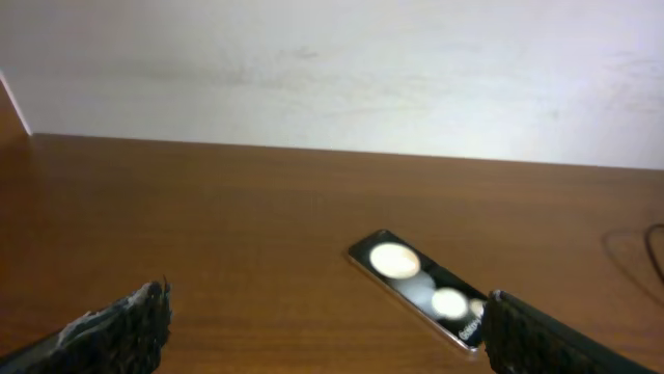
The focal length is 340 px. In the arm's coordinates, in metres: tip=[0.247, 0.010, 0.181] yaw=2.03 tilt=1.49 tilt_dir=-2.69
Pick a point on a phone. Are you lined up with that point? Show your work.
Phone: pixel (446, 300)
Spot straight below the gripper: below the image
Error right in the image ≈ 0.125 m
Error up in the image ≈ 0.170 m
Image right, in the arm's axes = (cos(yaw), sin(yaw)) = (cos(2.03), sin(2.03)) = (-0.443, 0.896)
Image up, in the arm's axes = (-sin(yaw), cos(yaw)) = (-0.896, -0.443)
Move = error right × image right + error up × image up = 0.125 × (-0.443, 0.896) + 0.170 × (-0.896, -0.443) = (-0.208, 0.037) m
New position = tip + move = (0.247, 0.010) + (-0.208, 0.037) = (0.039, 0.047) m
Length of the move = √((-0.208)² + 0.037²) = 0.211 m
Lined up (within 0.02 m)? 0.211 ≥ 0.02, so no
